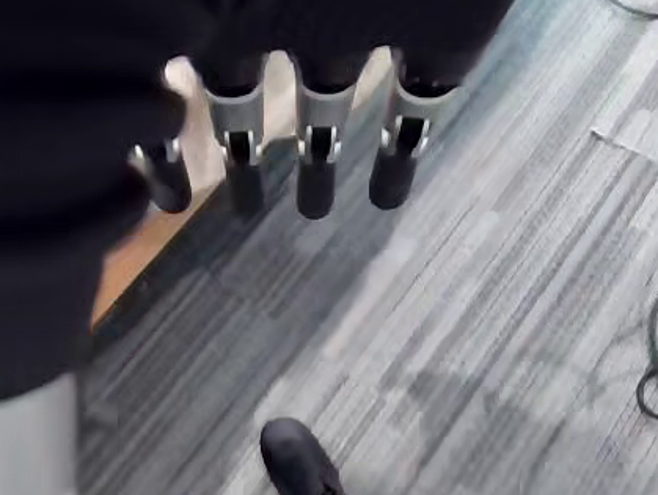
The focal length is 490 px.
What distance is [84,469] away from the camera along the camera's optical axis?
62.7 cm

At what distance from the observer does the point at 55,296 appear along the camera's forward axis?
6.3cm

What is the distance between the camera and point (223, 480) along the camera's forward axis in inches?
23.96

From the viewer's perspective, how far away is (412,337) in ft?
2.237

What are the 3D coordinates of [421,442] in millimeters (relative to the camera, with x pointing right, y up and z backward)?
(121, -253, -618)

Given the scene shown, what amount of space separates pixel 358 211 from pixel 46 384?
71.8 cm

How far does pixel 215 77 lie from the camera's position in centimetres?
14.4

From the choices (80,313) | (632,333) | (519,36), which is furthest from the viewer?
(519,36)

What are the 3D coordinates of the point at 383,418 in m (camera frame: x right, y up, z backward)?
(0.074, -0.228, -0.633)

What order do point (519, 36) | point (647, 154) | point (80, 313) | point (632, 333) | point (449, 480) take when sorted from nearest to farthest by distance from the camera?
point (80, 313)
point (449, 480)
point (632, 333)
point (647, 154)
point (519, 36)

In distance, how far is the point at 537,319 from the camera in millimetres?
686

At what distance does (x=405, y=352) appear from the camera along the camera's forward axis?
0.672 m

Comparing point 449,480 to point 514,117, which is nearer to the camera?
point 449,480

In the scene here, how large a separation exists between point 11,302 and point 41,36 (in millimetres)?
31

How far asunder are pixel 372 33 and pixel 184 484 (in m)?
0.659

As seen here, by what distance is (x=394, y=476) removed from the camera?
23.62 inches

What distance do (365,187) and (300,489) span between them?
46.0 centimetres

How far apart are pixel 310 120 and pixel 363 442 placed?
54.8cm

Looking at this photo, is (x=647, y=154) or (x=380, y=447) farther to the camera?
(x=647, y=154)

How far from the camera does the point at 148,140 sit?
67mm

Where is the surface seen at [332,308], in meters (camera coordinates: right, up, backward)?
(0.005, -0.090, -0.708)

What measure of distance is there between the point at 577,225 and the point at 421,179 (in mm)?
235

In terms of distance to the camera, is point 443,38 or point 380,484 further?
point 380,484
